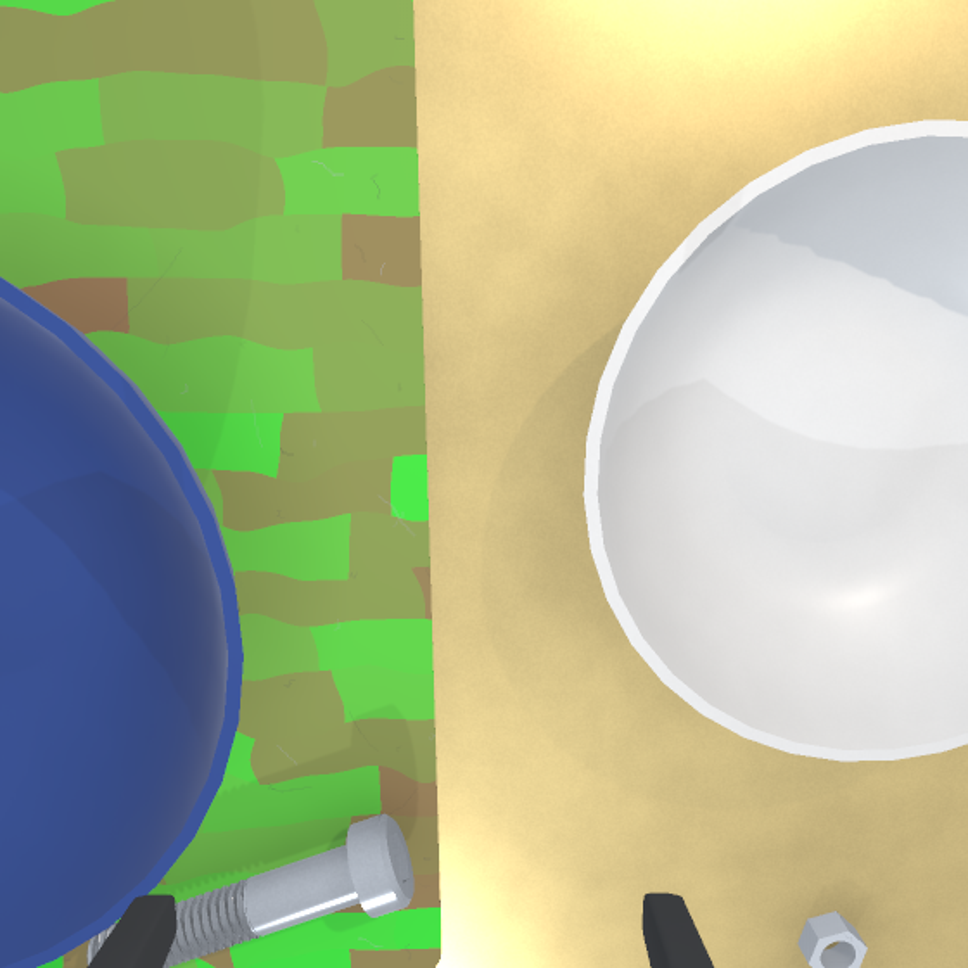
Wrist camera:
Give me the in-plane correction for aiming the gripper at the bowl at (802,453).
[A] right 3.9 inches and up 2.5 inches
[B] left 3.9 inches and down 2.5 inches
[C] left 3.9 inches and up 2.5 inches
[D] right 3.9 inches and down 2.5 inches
[A]
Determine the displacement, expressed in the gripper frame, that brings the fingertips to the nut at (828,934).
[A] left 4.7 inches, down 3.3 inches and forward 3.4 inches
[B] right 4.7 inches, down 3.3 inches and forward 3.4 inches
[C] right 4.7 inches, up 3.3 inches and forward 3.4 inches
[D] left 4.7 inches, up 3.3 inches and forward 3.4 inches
[B]
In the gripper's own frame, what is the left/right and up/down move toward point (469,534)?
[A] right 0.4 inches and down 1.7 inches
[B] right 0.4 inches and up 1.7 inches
[B]
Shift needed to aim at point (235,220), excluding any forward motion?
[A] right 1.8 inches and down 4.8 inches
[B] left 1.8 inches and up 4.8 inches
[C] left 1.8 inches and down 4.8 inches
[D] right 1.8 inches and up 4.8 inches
[B]
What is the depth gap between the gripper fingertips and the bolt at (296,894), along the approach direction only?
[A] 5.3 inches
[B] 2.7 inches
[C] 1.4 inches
[B]
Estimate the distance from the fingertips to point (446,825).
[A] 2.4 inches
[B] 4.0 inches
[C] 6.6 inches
[B]
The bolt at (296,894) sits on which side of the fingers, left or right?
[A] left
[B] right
[A]
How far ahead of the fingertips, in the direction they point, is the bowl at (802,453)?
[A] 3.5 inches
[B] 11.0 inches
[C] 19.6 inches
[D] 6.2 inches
[A]
